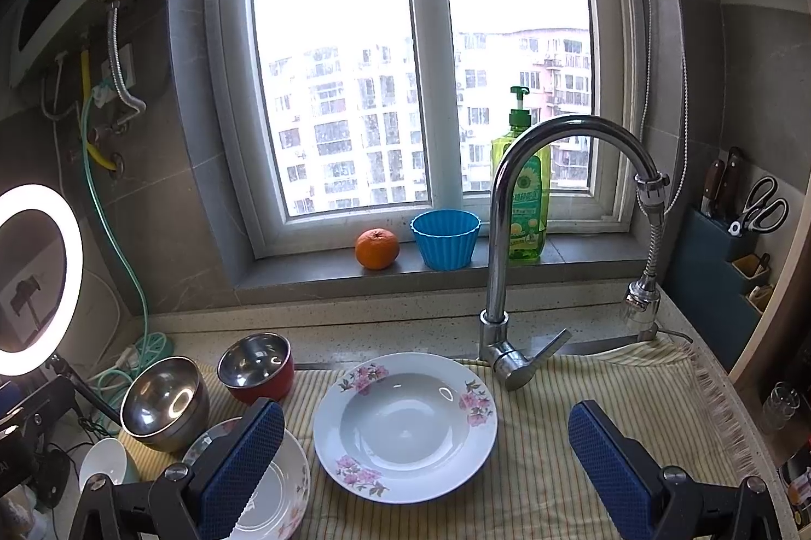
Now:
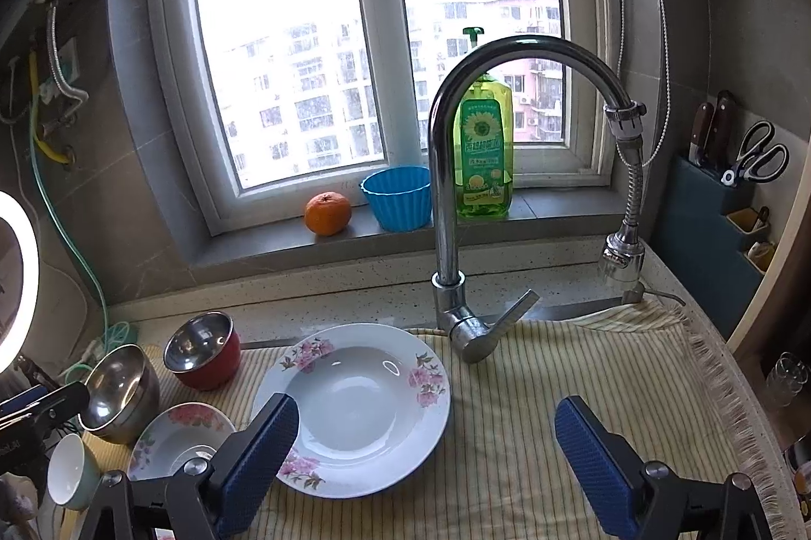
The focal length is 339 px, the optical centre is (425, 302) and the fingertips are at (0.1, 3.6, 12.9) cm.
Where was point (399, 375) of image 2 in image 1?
[452, 399]
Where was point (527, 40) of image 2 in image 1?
[574, 120]
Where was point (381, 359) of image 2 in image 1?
[436, 386]
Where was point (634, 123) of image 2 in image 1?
[659, 193]
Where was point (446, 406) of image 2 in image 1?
[494, 426]
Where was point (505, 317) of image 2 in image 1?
[542, 352]
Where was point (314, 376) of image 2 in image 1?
[371, 398]
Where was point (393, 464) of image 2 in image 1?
[447, 475]
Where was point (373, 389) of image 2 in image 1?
[425, 411]
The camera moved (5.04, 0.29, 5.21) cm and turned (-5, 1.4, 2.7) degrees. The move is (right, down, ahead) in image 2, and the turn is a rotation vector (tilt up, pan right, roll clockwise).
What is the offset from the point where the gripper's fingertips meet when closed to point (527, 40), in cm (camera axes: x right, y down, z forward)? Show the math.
In image 1: (574, 120)
Lens distortion: too large to triangulate
Depth by eye ≈ 18.9 cm
Right of the camera ≈ 7.6 cm
Down from the camera ≈ -19.7 cm
From the fingertips = (right, down, depth) - fingertips = (7.6, -19.7, 18.9) - (0.1, 3.6, 12.9) = (7.5, -23.3, 6.0) cm
Would closing now pinch that exact spot? no
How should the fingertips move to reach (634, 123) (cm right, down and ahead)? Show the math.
In image 1: (659, 193)
Lens distortion: too large to triangulate
Depth by eye ≈ 20.9 cm
Right of the camera ≈ 17.1 cm
Down from the camera ≈ -14.7 cm
From the fingertips = (right, down, depth) - fingertips = (17.1, -14.7, 20.9) - (0.1, 3.6, 12.9) = (17.0, -18.3, 8.0) cm
Would closing now pinch that exact spot? no
